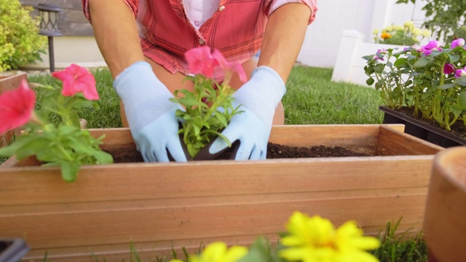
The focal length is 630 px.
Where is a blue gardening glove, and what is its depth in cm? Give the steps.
Pixel: (150, 113)
Opposite edges: (131, 65), (168, 160)
Size in the image = √((168 − 131)² + (160 − 65)²) = 102 px
True size ≈ 18.5 cm
Depth = focal length × true size ÷ size in the image = 630 × 18.5 ÷ 102 = 114.3 cm
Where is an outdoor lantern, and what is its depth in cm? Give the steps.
Pixel: (49, 26)
Opposite edges: (47, 4), (52, 71)
Size in the image = √((52 − 47)² + (71 − 4)²) = 67 px
True size ≈ 34.8 cm
Depth = focal length × true size ÷ size in the image = 630 × 34.8 ÷ 67 = 327.2 cm
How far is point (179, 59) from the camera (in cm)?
165.4
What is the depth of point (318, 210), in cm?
100.1
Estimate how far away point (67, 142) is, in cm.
94.0
